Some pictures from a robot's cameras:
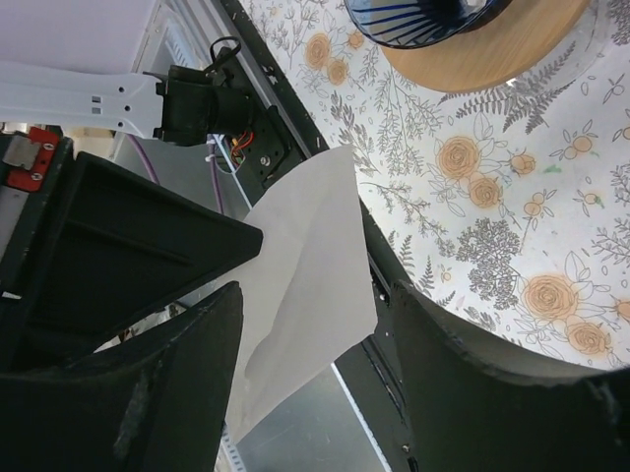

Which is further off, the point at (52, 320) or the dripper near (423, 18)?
I think the dripper near (423, 18).

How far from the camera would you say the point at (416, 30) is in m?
Around 0.198 meters.

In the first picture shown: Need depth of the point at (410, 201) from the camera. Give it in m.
The camera is 0.401 meters from the point at (410, 201).

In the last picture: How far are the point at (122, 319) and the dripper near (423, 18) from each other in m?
0.209 meters or so.

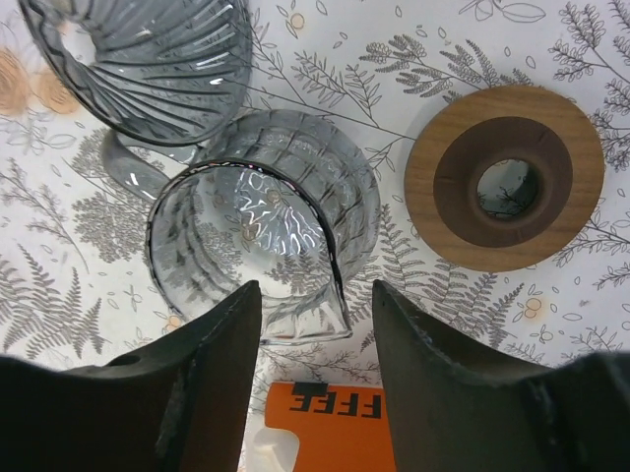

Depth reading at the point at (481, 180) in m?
About 0.217 meters from the camera.

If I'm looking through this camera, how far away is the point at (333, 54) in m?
The depth is 0.207 meters.

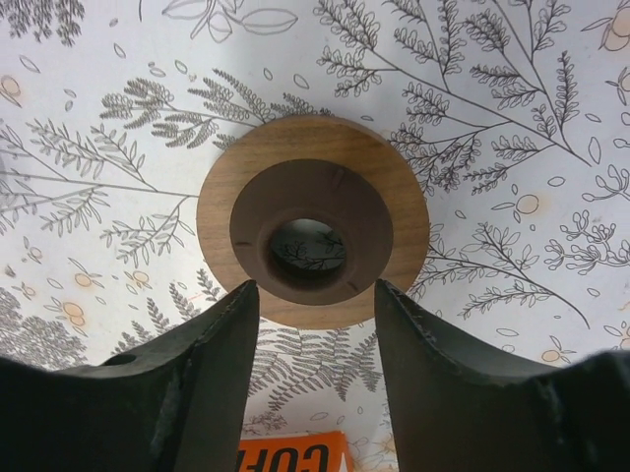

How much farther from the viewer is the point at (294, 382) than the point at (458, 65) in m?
About 0.084 meters.

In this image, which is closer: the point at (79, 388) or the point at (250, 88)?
The point at (79, 388) is nearer the lens.

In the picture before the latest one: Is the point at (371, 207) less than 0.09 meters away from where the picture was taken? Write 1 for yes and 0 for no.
0

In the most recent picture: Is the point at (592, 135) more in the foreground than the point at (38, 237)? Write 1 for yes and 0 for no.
1

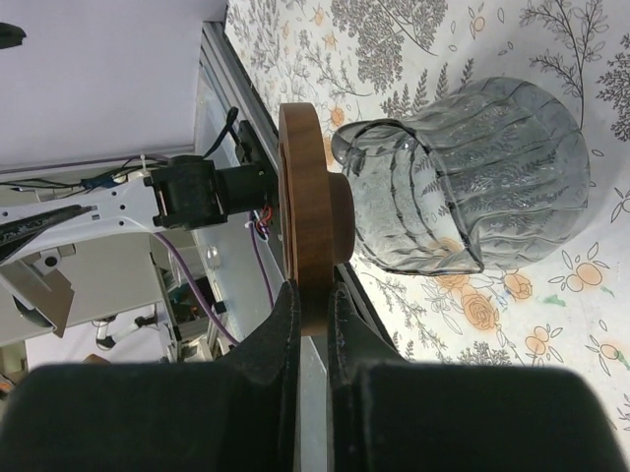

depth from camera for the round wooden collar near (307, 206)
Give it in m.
About 0.126 meters from the camera.

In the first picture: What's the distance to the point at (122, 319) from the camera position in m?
It's roughly 0.138 meters from the lens.

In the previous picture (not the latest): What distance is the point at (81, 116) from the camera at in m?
0.163 meters or so.

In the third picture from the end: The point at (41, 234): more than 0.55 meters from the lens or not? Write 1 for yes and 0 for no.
0

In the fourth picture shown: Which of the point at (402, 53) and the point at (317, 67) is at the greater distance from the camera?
Probably the point at (317, 67).

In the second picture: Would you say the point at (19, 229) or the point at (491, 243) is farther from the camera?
I think the point at (19, 229).

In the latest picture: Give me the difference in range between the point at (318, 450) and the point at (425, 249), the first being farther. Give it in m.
Roughly 0.419 meters farther from the camera.

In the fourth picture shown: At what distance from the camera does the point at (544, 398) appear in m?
Estimated at 0.031 meters.

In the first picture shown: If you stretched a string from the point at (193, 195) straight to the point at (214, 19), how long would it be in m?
Looks like 0.279 meters.

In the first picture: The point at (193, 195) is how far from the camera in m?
Estimated at 0.673 meters.

